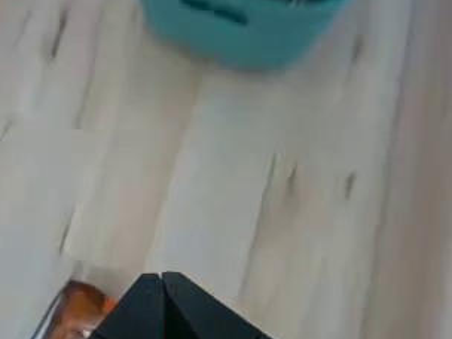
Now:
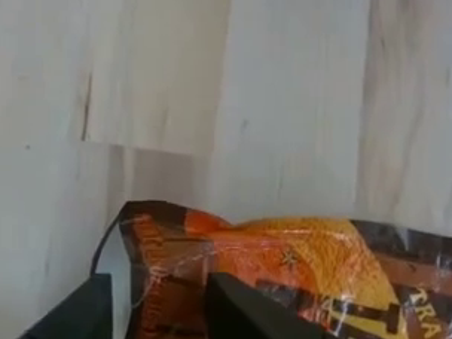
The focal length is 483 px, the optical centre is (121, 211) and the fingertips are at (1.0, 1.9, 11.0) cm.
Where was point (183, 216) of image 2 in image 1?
[103, 301]
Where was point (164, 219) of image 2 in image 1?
[91, 299]
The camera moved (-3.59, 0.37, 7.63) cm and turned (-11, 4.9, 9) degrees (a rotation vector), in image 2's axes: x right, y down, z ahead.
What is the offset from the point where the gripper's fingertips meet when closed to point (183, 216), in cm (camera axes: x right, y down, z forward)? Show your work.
In image 1: (103, 301)
Lens distortion: small
Without the rotation = (103, 301) rotated by (11, -4.9, -9) degrees = (69, 213)
Parallax in x = 69 - 183 = -114 px
Pixels from centre = 69 - 121 = -52 px
Depth = (focal length * move right - pixels from centre * move ahead) / parallax = (483 * (-3.59) - (-52) * 7.63) / (-114) = (-1733.97 - (-396.76)) / (-114) = -1337.21 / (-114) = 11.7 cm
Right of the camera = (x - centre x) * depth / focal length = (183 - 121) * 11.7 / 483 = 1.5 cm
Down from the camera = (y - centre y) * depth / focal length = (216 - 211) * 11.7 / 483 = 0.1 cm
From the fingertips = (right, down, depth) - fingertips = (1.5, 0.1, 11.7) - (1.0, 1.9, 11.0) = (0.5, -1.8, 0.7) cm
Would closing now pinch that exact spot? maybe
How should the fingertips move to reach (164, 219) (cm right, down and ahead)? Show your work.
In image 1: (91, 299)
Lens distortion: small
Without the rotation = (91, 299) rotated by (11, -4.9, -9) degrees = (57, 213)
Parallax in x = 57 - 164 = -107 px
Pixels from centre = 57 - 121 = -64 px
Depth = (focal length * move right - pixels from centre * move ahead) / parallax = (483 * (-3.59) - (-64) * 7.63) / (-107) = (-1733.97 - (-488.32)) / (-107) = -1245.65 / (-107) = 11.6 cm
Right of the camera = (x - centre x) * depth / focal length = (164 - 121) * 11.6 / 483 = 1.0 cm
Down from the camera = (y - centre y) * depth / focal length = (219 - 211) * 11.6 / 483 = 0.2 cm
From the fingertips = (right, down, depth) - fingertips = (1.0, 0.2, 11.6) - (1.0, 1.9, 11.0) = (0.0, -1.7, 0.6) cm
Would closing now pinch that exact spot? maybe
